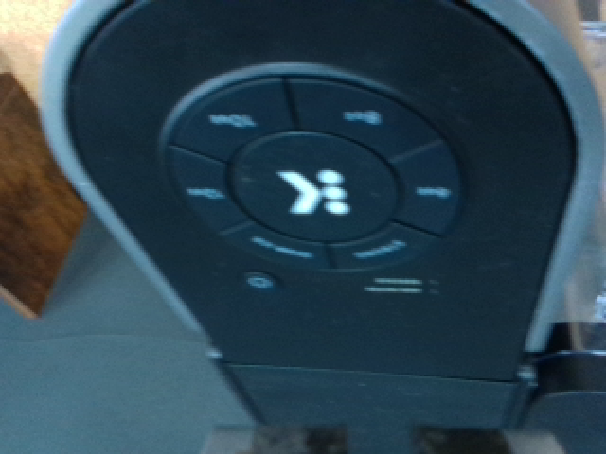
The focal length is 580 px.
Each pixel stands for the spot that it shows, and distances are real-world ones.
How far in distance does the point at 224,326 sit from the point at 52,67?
4.31 inches

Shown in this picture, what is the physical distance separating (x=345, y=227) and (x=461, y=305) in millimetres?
48

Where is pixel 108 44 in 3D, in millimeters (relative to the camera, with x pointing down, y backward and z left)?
(-33, -105, 37)

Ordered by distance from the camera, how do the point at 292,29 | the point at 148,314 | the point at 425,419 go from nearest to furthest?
the point at 292,29, the point at 425,419, the point at 148,314

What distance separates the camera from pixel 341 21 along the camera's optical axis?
95 mm

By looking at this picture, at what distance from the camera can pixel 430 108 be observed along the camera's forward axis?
108 millimetres

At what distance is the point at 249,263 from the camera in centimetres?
16.1

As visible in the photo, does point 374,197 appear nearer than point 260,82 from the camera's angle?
No

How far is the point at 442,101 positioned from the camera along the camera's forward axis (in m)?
0.11

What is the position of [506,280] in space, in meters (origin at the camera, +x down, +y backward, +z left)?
(0.014, -0.153, -0.051)

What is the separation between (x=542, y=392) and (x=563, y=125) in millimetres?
140

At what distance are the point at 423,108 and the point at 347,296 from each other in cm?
7.6

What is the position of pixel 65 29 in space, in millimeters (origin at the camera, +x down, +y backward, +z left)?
(-35, -105, 44)

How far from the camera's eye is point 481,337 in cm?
18.1

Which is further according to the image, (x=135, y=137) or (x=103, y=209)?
(x=103, y=209)

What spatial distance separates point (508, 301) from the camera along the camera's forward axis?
0.16 m

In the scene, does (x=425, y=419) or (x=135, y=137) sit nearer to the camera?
(x=135, y=137)

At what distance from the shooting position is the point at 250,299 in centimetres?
17.9

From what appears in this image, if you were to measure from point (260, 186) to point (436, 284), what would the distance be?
5.8cm

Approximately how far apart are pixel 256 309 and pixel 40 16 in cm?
41.6

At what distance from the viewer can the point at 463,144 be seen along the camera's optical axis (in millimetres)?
114

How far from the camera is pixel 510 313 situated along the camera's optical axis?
16.6cm

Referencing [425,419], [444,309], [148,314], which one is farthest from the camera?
[148,314]
